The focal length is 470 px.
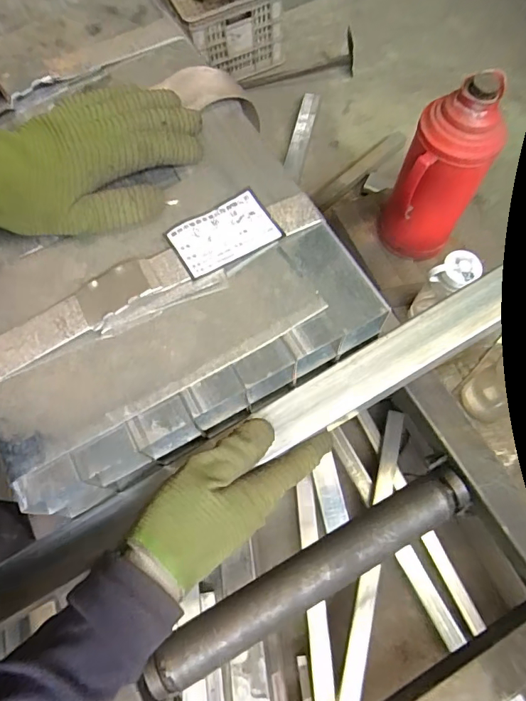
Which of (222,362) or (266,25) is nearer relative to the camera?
(222,362)

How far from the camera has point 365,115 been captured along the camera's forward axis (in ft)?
5.25

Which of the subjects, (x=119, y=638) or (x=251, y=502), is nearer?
(x=119, y=638)

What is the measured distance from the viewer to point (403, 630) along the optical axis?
1061 mm

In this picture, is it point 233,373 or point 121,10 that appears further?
point 121,10

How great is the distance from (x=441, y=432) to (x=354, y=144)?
4.155ft

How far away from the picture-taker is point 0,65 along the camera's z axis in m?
0.43

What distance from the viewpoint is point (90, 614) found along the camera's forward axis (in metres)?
0.28

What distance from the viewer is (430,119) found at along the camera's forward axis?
2.686 ft

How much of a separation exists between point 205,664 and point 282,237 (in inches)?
18.57

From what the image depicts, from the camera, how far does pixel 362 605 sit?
1006mm

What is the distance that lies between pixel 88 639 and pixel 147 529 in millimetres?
67

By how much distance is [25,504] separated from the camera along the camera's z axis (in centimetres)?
29.5

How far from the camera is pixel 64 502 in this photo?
33.4 cm

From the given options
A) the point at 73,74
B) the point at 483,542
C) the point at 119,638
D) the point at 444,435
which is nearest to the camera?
the point at 119,638

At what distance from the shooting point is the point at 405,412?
1.19 m

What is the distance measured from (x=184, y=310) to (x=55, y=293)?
0.325 feet

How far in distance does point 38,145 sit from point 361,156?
140.3 centimetres

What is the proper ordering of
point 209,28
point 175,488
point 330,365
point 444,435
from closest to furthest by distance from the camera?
point 175,488, point 330,365, point 444,435, point 209,28

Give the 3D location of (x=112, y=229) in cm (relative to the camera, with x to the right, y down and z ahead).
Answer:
(-11.6, -9.3, 35.9)

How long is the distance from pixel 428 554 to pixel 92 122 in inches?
41.46

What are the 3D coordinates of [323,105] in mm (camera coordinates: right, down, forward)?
(212, -853, 1629)

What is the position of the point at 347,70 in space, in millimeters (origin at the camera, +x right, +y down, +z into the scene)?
(300, -998, 1664)
